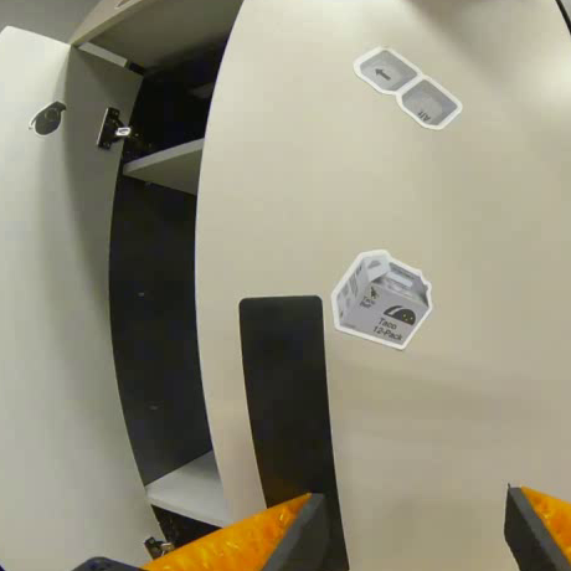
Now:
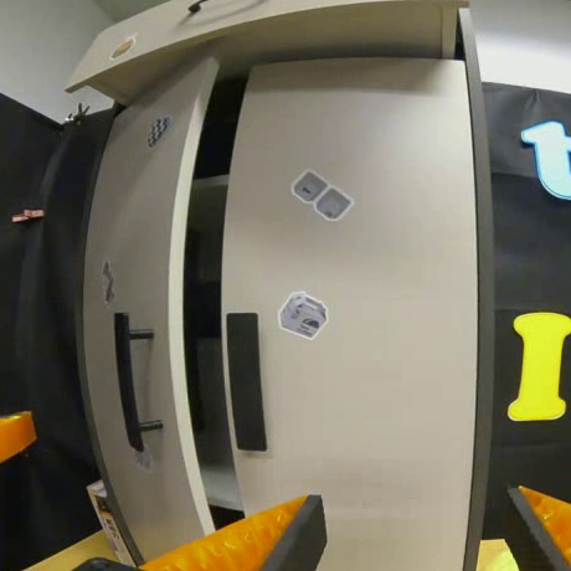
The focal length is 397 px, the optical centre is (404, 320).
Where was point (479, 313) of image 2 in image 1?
out of view
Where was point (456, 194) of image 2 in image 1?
out of view
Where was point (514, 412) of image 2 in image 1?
out of view
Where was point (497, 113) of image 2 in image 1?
hidden
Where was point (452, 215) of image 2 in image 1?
out of view
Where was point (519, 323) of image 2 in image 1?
out of view
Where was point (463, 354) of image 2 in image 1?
out of view
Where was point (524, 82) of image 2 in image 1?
out of view
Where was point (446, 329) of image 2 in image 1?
out of view
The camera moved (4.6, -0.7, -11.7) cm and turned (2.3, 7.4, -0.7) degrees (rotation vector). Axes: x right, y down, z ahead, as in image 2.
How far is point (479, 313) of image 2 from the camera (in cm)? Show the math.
Same point in image 1: out of view, so can't triangulate
Depth ≈ 38.9 cm
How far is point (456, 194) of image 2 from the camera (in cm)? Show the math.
Same point in image 1: out of view, so can't triangulate
Depth ≈ 38.4 cm
